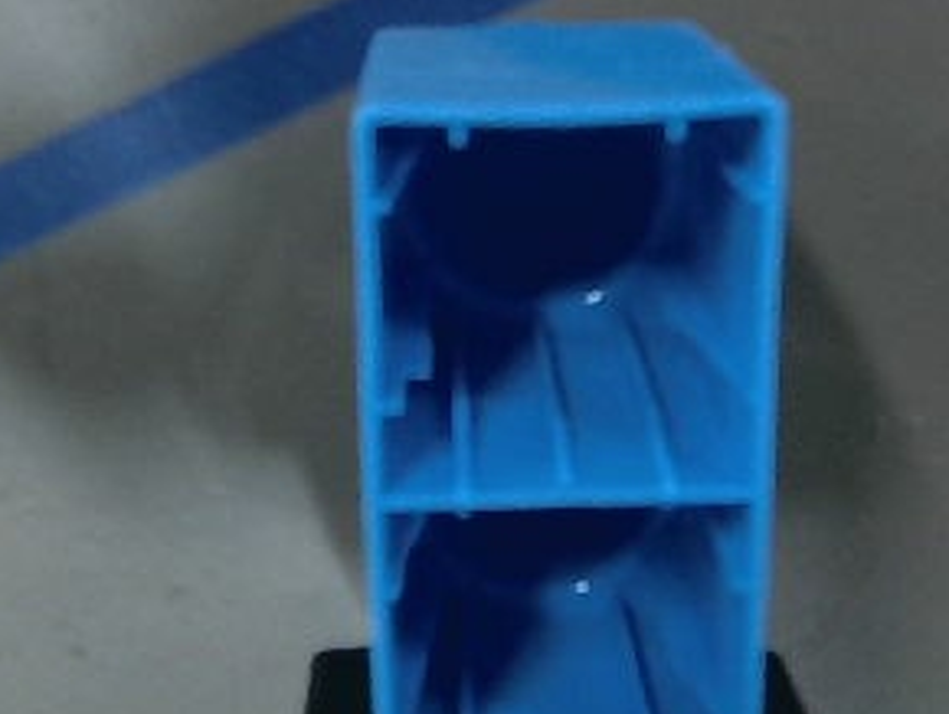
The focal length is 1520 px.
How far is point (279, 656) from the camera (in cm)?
19.4
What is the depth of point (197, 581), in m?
0.191
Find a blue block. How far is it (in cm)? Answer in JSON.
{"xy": [571, 188], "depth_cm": 15.7}
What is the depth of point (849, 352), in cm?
18.7
